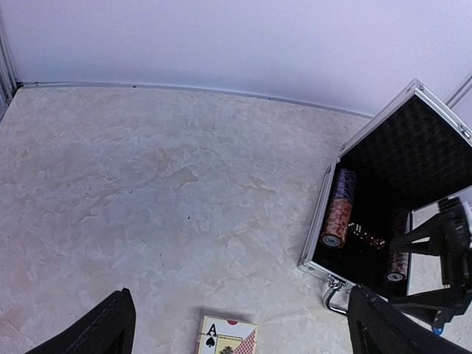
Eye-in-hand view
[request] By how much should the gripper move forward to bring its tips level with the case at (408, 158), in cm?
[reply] 26.9 cm
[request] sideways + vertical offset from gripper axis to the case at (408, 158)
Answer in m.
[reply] right 0.276 m; down 0.041 m
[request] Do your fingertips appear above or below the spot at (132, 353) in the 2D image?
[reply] above
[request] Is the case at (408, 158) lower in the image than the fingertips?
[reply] no
